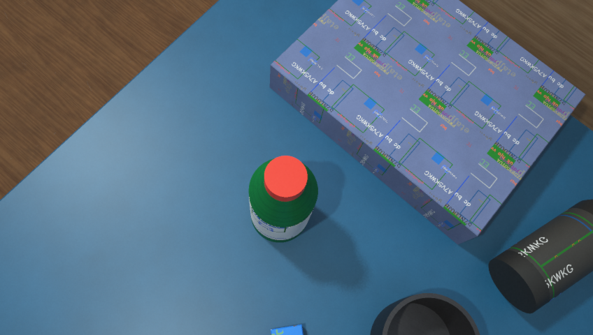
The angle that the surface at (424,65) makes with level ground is 0°.
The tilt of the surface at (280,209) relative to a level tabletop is 61°.
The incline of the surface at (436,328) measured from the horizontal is 0°.
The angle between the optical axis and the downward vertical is 18°.
